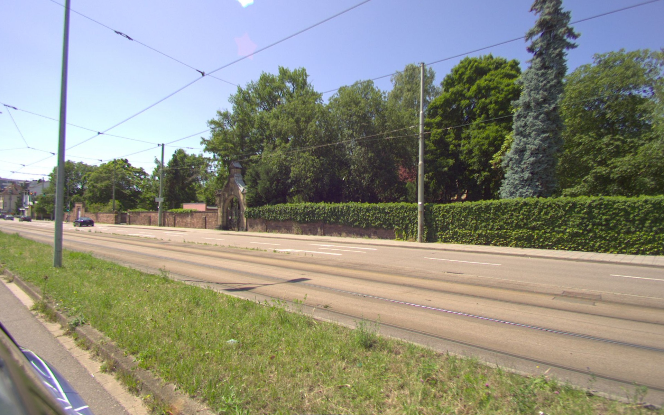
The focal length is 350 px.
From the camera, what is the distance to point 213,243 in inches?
832

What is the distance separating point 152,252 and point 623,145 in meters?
26.6

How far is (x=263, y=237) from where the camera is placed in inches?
1016

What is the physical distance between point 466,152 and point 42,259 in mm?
36157

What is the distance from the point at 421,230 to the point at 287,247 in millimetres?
8013

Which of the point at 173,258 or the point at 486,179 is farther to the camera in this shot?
the point at 486,179

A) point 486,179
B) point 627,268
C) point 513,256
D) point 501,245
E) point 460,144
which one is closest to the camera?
point 627,268

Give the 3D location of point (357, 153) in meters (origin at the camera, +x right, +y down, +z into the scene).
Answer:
(2.71, -4.61, 31.11)

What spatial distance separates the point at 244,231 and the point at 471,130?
25.8 metres

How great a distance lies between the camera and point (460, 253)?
15.0 metres

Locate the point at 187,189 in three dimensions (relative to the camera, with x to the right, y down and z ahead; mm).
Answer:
(-31304, -3680, 77461)

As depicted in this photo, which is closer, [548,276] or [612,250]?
[548,276]

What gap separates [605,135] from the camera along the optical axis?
70.1ft

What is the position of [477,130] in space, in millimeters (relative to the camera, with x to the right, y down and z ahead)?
(15208, -7399, 34761)

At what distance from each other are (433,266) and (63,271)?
10.1 m

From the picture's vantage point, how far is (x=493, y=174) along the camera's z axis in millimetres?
33762

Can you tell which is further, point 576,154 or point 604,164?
point 576,154

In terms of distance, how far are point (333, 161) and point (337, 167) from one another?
2.22ft

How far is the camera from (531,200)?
55.8 feet

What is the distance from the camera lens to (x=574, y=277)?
9.28 metres

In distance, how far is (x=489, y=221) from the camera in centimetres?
1841

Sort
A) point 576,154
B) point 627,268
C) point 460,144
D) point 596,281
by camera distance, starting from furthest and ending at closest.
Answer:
1. point 460,144
2. point 576,154
3. point 627,268
4. point 596,281

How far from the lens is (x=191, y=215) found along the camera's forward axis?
39739mm
